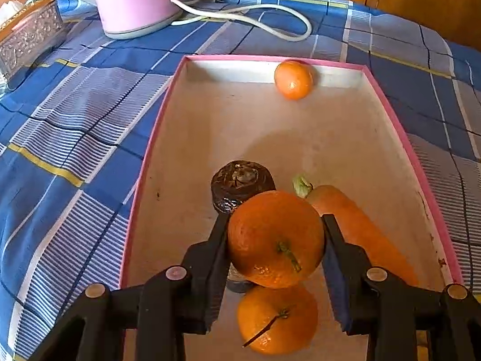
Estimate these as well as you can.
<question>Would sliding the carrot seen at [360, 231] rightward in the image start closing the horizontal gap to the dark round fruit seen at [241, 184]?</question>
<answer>No</answer>
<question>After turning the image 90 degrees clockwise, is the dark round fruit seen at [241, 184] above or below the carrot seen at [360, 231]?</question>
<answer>Above</answer>
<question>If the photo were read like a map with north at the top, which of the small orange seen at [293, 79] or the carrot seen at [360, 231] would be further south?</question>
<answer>The carrot</answer>
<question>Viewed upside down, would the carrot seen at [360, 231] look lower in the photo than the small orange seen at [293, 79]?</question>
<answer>No</answer>
